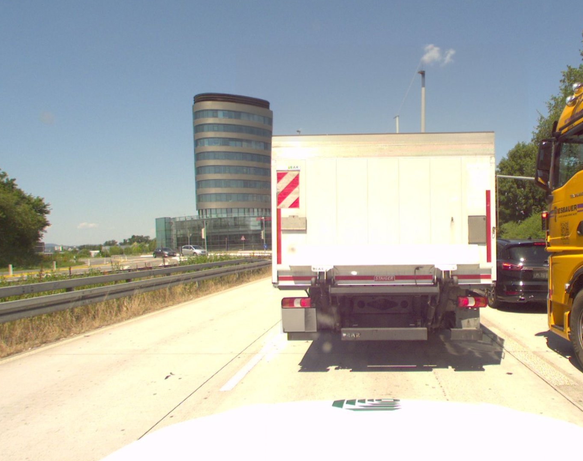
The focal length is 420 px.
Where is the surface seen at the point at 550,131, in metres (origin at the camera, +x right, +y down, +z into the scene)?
(3.68, -1.39, 5.41)

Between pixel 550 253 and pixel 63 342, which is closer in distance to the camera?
pixel 550 253

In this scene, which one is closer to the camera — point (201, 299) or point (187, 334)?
point (187, 334)

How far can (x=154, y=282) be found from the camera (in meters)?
11.6

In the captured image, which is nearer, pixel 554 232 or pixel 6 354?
pixel 554 232

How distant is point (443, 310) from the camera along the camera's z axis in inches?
199

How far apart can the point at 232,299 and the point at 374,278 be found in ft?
26.1

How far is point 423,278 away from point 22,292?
6871 millimetres

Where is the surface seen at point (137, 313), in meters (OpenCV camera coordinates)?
(-3.37, 1.87, 10.10)

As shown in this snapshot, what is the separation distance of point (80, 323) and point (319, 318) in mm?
5545

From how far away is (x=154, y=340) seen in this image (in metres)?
7.26

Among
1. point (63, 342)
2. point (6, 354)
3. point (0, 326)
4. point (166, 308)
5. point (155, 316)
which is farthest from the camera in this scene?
point (166, 308)

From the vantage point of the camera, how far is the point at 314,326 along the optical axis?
198 inches

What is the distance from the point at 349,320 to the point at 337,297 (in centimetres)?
179

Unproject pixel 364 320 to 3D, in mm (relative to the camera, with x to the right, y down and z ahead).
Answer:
(966, 1155, 5235)

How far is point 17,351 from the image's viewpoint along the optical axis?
22.6 feet

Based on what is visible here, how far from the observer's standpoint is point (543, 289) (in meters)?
5.36

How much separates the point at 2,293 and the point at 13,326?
0.65 meters

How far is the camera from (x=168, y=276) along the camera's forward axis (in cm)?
1306

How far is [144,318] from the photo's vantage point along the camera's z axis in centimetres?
939

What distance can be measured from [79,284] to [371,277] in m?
6.91

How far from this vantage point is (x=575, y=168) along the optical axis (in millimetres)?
4899

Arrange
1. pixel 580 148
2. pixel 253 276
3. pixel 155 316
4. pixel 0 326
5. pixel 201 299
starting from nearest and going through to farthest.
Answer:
pixel 580 148, pixel 0 326, pixel 155 316, pixel 201 299, pixel 253 276
